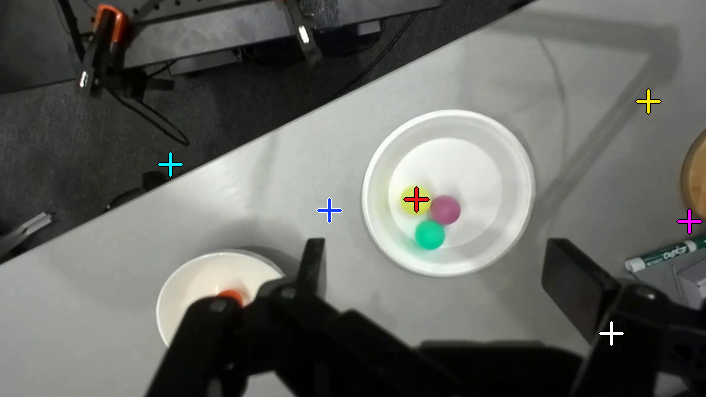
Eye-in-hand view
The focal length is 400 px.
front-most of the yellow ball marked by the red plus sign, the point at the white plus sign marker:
The point at the white plus sign marker.
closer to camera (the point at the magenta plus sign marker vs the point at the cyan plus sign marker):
The point at the magenta plus sign marker.
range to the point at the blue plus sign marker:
55 centimetres.
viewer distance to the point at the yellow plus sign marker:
53 centimetres.
